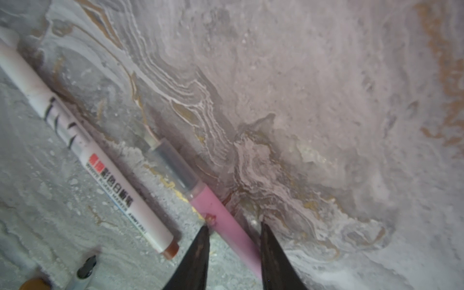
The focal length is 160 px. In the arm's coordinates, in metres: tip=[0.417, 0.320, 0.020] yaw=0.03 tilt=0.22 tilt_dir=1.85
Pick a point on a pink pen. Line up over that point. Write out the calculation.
Pink pen: at (221, 213)
Where the gripper would land: (231, 234)
Gap right in the image ≈ -0.005 m
Gap up in the image ≈ 0.017 m
Image right, in the arm's axes = (cos(yaw), sin(yaw)) = (cos(0.03), sin(0.03)) = (1.000, 0.030)
Image up, in the arm's axes = (-sin(yaw), cos(yaw)) = (-0.030, 1.000)
Move = gap right * image right + gap up * image up = -0.005 * (1.000, 0.030) + 0.017 * (-0.030, 1.000) = (-0.006, 0.017) m
New position = tip + move = (0.417, 0.320) + (-0.006, 0.017) = (0.411, 0.337) m
Distance to move = sqrt((-0.006)^2 + 0.017^2) = 0.018 m
Lined up to begin with (within 0.02 m)? 0.018 < 0.02, so yes
